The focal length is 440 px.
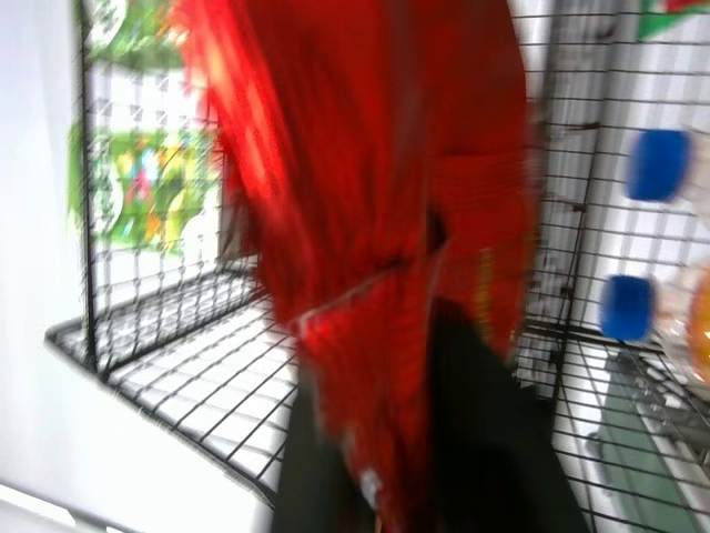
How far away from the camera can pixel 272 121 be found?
60 millimetres
